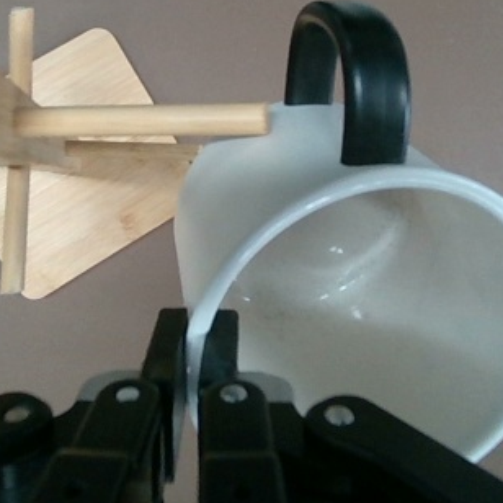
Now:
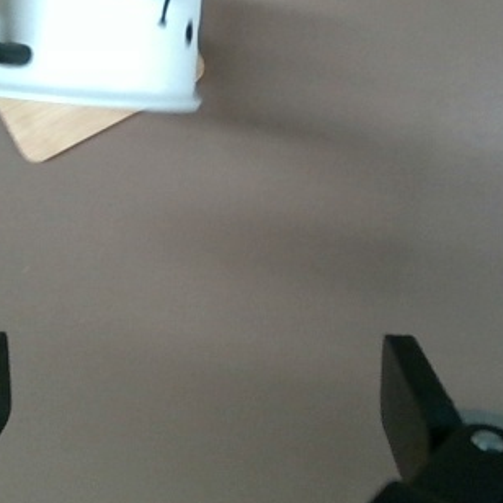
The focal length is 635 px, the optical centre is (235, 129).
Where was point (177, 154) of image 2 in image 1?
[178, 275]
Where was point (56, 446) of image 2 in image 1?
out of view
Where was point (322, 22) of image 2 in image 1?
hidden
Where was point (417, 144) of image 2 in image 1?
hidden
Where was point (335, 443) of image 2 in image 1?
out of view
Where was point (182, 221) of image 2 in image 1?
hidden
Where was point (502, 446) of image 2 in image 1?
on the gripper
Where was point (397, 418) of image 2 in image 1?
on the gripper
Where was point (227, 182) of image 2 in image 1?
hidden
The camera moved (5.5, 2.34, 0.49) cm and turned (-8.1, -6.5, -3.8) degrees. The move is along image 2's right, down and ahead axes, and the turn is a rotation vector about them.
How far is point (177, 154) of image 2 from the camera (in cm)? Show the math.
In image 1: (178, 275)
Lens distortion: small
With the camera's turn undone = (178, 275) rotated by (8.1, 6.5, 3.8) degrees = (244, 181)
Shift in x = 244 - 177 = 67 px
Pixels from centre = 244 - 235 = 9 px
Depth = (focal length × move right - pixels from centre × move ahead) / shift = (635 × 5.5 - 9 × 0.49) / 67 = (3492.5 - 4.41) / 67 = 3488.09 / 67 = 52.1 cm
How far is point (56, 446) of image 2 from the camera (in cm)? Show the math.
In image 1: out of view, so can't triangulate
Estimated depth ≈ 52.9 cm
